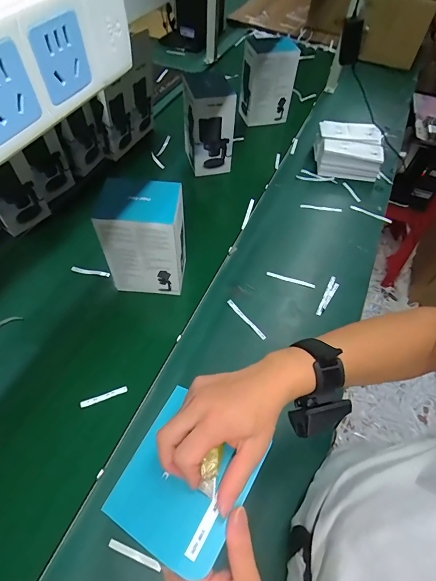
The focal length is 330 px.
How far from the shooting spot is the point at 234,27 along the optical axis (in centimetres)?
168.2

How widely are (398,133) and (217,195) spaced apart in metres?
0.68

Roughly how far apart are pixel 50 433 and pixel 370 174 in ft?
3.60

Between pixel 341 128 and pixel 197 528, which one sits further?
pixel 341 128

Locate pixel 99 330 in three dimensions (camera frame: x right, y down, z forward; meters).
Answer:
(-0.284, 0.096, 0.789)

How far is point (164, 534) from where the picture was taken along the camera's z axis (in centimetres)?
29.0

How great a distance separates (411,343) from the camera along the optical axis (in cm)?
36.9

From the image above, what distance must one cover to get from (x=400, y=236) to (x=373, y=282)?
1.017ft

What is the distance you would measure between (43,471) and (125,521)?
490 millimetres

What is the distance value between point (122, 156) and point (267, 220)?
1.676 feet

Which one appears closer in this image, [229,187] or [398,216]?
[229,187]

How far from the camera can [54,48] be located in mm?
161

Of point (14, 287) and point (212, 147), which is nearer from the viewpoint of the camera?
point (14, 287)

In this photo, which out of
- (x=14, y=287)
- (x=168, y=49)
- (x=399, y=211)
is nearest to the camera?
(x=14, y=287)

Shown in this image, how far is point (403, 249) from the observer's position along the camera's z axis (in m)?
1.56

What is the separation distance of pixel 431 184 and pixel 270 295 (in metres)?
0.93

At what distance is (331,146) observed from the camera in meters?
0.98

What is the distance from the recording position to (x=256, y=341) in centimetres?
71.2

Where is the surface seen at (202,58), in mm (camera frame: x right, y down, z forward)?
(-67, -980, 1392)

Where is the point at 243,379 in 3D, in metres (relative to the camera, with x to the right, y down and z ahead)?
(0.026, 0.091, 0.339)

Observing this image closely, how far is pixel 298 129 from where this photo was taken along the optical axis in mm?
1193

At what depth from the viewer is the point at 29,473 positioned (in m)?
0.67

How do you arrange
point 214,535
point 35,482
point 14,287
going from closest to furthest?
point 214,535 → point 35,482 → point 14,287
